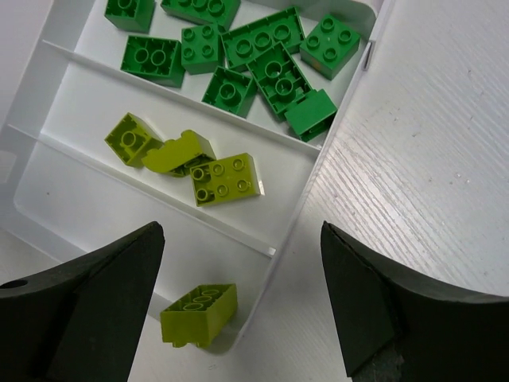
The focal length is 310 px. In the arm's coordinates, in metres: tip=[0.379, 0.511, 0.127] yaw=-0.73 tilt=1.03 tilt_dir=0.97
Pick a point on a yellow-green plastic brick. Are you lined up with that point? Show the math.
Yellow-green plastic brick: at (195, 318)
Going straight down, the gripper lands at: (273, 233)
Gap right in the picture ≈ -0.038 m
Gap up in the picture ≈ -0.052 m
Picture right, in the arm's axes = (cos(yaw), sin(yaw)) = (cos(-0.73), sin(-0.73)) = (0.745, -0.667)
Picture up, in the arm's axes = (-sin(yaw), cos(yaw)) = (0.667, 0.745)
Move = gap right × picture right + gap up × picture up = -0.038 × (0.745, -0.667) + (-0.052) × (0.667, 0.745) = (-0.063, -0.013) m
Target = tip + move = (0.379, 0.511) + (-0.063, -0.013) = (0.316, 0.498) m
Length of the move = √((-0.063)² + (-0.013)²) = 0.064 m
Lined up (within 0.02 m)? 0.064 ≥ 0.02, so no
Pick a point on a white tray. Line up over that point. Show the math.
White tray: at (71, 199)
Going straight down, the gripper lands at: (273, 233)
Gap right in the picture ≈ -0.190 m
Gap up in the picture ≈ 0.030 m
Picture right, in the arm's axes = (cos(yaw), sin(yaw)) = (cos(-0.73), sin(-0.73)) = (0.745, -0.667)
Picture up, in the arm's axes = (-sin(yaw), cos(yaw)) = (0.667, 0.745)
Move = gap right × picture right + gap up × picture up = -0.190 × (0.745, -0.667) + 0.030 × (0.667, 0.745) = (-0.122, 0.149) m
Target = tip + move = (0.379, 0.511) + (-0.122, 0.149) = (0.257, 0.660) m
Length of the move = √((-0.122)² + 0.149²) = 0.193 m
Lined up to begin with (within 0.02 m)? 0.193 ≥ 0.02, so no
